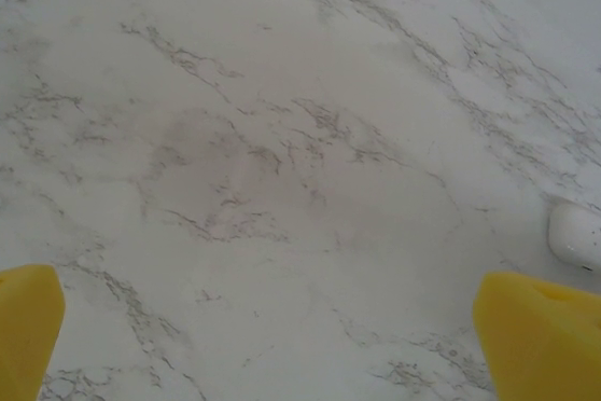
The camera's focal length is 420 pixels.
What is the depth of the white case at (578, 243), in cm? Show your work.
Actual size ≈ 4.6 cm
Endpoints: (578, 205), (578, 266)
Size in pixels = 266 - 205 = 61 px
Depth = focal length * actual size / size in pixels = 420 * 4.6 / 61 = 31.7 cm
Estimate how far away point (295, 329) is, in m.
0.262
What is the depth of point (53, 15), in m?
0.302
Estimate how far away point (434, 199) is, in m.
0.313
